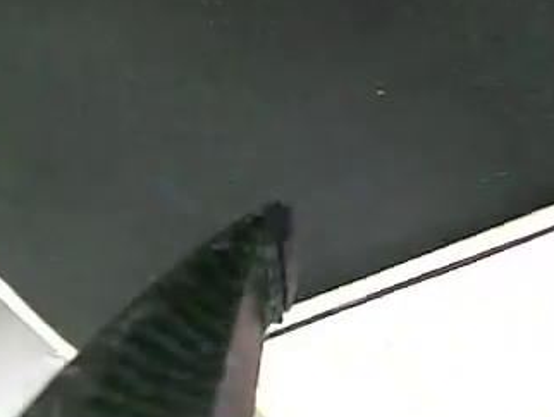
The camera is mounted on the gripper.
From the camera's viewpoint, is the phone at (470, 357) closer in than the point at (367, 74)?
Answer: nope
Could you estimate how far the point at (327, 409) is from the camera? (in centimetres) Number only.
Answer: 24.6
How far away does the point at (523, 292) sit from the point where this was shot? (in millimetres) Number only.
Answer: 214
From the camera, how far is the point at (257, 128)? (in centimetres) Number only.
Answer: 18.7
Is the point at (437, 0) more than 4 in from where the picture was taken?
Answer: yep
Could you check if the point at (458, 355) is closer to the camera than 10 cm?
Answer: nope
